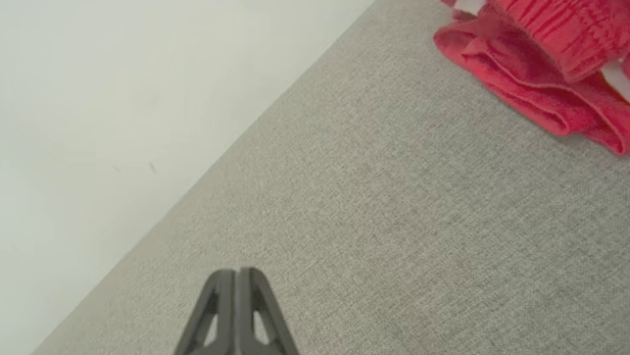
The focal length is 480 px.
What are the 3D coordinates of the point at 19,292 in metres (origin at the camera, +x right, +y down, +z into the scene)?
(-0.440, 0.165, 0.645)

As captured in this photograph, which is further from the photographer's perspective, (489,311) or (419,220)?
(419,220)

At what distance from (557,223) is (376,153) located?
13.6cm

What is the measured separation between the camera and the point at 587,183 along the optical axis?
0.204m

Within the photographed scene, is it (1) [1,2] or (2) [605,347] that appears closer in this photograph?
(2) [605,347]

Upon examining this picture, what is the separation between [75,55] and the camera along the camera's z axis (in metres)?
0.576

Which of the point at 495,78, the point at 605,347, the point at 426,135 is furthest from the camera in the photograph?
the point at 426,135

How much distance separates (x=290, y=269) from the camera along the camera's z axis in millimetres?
291

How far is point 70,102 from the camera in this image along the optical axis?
0.589 metres

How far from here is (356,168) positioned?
321 mm

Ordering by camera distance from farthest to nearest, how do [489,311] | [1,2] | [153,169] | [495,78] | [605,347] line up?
[153,169], [1,2], [495,78], [489,311], [605,347]

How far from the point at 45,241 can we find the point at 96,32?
291mm

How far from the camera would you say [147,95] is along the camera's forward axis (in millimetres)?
613

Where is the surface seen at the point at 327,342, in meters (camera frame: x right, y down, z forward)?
(0.007, 0.080, 0.227)

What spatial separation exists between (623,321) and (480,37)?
0.148 metres

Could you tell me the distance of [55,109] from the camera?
587 millimetres

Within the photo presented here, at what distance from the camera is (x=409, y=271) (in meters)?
0.228

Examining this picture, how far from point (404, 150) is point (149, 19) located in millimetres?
416

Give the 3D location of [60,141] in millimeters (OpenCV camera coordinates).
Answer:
(-329, -49, 600)

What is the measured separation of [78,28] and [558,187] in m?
0.549

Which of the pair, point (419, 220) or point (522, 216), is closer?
point (522, 216)

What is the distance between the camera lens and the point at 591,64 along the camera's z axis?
0.589 feet

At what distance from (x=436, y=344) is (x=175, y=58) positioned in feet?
1.699
